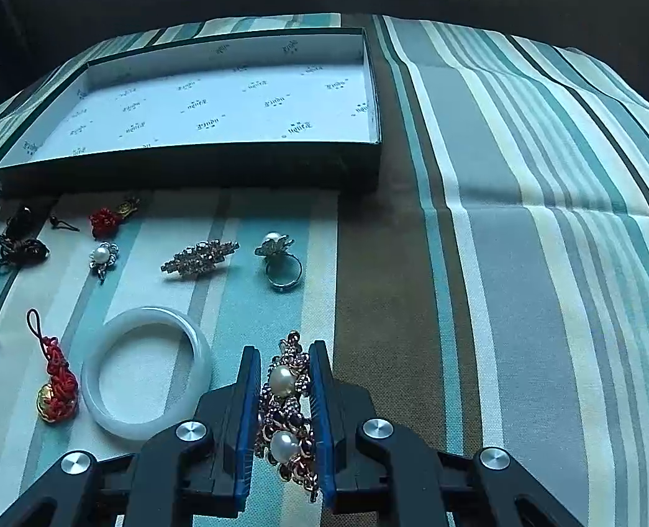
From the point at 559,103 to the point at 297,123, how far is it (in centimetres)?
27.4

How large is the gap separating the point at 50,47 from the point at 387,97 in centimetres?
98.2

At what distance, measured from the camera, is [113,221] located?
217mm

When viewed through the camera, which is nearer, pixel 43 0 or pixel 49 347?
pixel 49 347

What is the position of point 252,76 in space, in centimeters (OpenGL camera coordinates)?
(-6.7, 18.5, -33.8)

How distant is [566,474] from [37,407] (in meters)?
0.260

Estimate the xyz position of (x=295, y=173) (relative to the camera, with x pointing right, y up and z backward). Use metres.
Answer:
(-0.017, 0.054, -0.225)

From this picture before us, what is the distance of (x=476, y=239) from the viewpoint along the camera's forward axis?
208mm

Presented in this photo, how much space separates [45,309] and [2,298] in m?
0.049

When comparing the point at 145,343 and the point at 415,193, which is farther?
the point at 415,193

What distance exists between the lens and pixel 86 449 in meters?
0.139

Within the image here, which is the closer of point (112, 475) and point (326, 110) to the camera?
point (112, 475)

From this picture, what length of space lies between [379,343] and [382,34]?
44.9cm

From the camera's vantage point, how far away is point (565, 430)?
0.461 feet

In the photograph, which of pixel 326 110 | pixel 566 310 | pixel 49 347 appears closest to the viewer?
pixel 49 347

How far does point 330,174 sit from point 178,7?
0.761 meters

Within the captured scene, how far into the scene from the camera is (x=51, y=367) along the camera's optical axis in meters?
0.154

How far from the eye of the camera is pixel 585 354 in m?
0.162

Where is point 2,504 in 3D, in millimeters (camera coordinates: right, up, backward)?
(-162, -128, -112)

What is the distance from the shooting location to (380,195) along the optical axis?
230 mm

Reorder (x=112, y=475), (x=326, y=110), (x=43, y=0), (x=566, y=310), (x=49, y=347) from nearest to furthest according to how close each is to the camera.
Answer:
(x=112, y=475) < (x=49, y=347) < (x=566, y=310) < (x=326, y=110) < (x=43, y=0)

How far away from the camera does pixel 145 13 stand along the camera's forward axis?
0.673 metres

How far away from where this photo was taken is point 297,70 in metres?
0.340
